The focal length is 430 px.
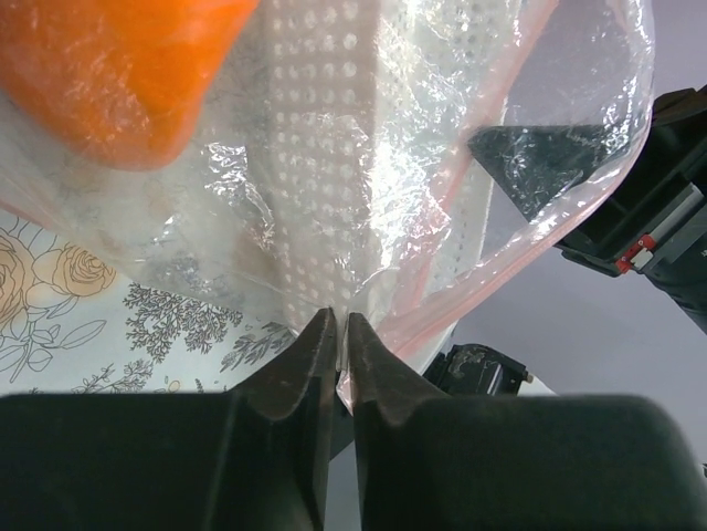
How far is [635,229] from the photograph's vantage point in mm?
202

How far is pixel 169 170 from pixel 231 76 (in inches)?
2.30

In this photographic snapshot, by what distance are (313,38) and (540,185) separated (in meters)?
0.129

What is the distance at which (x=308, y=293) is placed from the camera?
10.46 inches

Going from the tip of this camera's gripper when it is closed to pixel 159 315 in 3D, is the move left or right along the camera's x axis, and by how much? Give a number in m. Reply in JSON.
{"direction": "left", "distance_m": 0.094}

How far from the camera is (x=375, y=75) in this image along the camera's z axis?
18.1 centimetres

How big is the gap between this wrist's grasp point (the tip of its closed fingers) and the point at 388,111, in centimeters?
9.8

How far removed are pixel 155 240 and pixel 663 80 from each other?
0.684 meters

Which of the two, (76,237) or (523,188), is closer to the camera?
(76,237)

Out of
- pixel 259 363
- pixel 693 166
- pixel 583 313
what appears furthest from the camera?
pixel 583 313

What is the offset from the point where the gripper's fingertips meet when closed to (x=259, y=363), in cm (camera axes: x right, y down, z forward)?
(-5.9, 4.8, 15.6)

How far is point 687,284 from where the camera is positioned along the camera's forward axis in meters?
0.221

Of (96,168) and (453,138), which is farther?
(453,138)

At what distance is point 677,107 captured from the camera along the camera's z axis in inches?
8.33

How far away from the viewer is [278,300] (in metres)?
0.296

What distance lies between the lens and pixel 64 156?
0.537 feet

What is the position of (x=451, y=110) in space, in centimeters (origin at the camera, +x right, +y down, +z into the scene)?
(5.1, -7.6, 20.7)

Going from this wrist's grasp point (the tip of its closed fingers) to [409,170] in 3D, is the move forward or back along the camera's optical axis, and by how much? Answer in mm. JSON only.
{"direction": "forward", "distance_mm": 58}

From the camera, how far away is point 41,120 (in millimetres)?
146

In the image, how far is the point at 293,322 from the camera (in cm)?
29.8

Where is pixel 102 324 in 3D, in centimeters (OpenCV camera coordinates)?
(-11.0, 2.5, 19.5)

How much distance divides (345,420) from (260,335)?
0.683 feet

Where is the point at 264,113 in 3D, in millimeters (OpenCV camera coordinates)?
(-44, -86, 237)

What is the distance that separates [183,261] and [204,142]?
0.205 ft

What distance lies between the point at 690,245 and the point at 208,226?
0.794ft

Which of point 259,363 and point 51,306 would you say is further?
point 259,363

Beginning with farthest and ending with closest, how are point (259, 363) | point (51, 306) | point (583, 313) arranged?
1. point (583, 313)
2. point (259, 363)
3. point (51, 306)
